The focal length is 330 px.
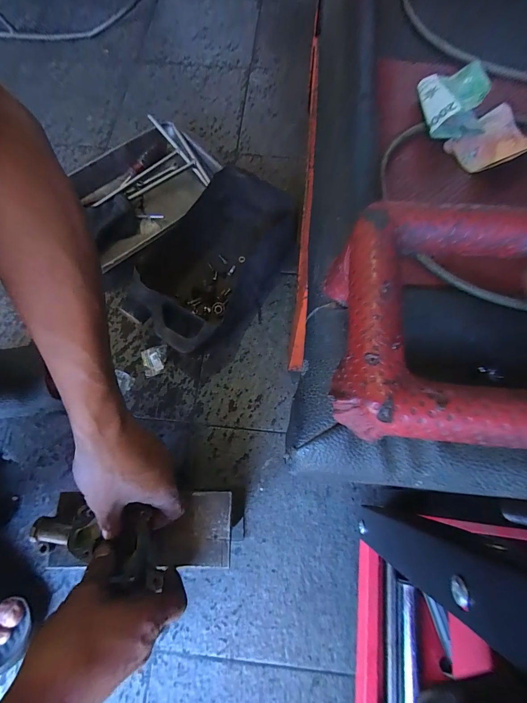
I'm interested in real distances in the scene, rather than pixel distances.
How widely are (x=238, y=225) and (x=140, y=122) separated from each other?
1.336ft

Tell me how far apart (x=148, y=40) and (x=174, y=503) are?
3.707ft

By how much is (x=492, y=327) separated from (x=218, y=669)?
0.526 meters

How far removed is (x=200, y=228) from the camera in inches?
24.80

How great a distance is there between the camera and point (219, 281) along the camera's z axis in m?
0.623

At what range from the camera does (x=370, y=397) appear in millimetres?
118

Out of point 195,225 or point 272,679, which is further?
point 195,225

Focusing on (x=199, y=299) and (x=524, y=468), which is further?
(x=199, y=299)

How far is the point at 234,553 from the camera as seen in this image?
470 millimetres

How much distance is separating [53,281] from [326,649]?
0.543m

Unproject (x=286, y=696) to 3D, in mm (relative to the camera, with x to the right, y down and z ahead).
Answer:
(30, 442, 418)

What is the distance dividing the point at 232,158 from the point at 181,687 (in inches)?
36.06

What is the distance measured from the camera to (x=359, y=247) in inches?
5.60

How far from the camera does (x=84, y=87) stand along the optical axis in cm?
84.0

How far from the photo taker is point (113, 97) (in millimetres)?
798

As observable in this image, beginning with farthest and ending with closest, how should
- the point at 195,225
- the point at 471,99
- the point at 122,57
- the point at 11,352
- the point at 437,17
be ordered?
the point at 122,57
the point at 195,225
the point at 11,352
the point at 437,17
the point at 471,99

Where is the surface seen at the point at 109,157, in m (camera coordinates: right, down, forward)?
(-0.315, -0.397, 0.665)

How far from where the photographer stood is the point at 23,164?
0.226 m

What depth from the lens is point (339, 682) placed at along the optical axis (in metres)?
0.420

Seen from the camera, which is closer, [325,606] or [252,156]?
[325,606]

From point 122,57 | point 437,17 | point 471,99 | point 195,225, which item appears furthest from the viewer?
point 122,57

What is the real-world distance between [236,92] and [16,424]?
0.829 meters

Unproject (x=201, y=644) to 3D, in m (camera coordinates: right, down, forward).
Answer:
(-0.083, 0.393, 0.436)
